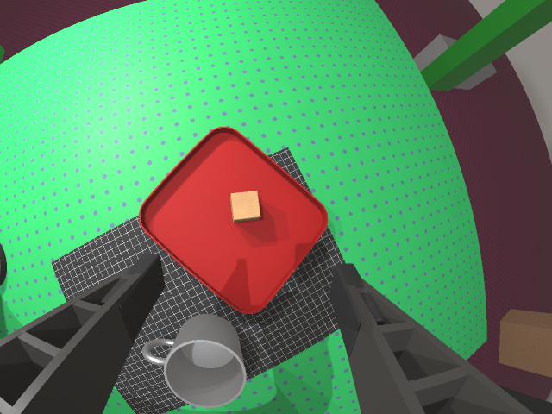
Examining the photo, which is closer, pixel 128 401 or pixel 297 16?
pixel 128 401

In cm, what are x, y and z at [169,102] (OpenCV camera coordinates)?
(-17.3, -17.0, 36.6)

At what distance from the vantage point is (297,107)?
1.344 feet

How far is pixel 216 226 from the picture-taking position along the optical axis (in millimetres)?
352

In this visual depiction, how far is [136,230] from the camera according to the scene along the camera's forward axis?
1.080 feet

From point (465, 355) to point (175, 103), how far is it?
81.7cm

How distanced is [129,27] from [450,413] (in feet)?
2.098

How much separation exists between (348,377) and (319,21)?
2.346 feet

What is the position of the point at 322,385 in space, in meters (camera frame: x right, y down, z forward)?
(0.077, 0.300, 0.349)

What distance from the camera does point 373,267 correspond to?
39.6 centimetres

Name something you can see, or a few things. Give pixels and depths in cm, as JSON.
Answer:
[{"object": "block", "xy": [245, 206], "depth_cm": 32.9}, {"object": "tray", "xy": [210, 229], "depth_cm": 34.9}, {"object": "mug", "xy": [203, 362], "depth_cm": 31.6}]

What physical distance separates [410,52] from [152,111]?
80.51 inches

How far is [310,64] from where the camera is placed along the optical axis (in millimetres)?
431

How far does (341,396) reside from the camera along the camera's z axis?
0.352 meters

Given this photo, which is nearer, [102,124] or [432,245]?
[102,124]

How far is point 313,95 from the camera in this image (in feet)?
1.380

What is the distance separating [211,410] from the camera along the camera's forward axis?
30.7cm

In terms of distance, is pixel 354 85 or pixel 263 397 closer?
pixel 263 397
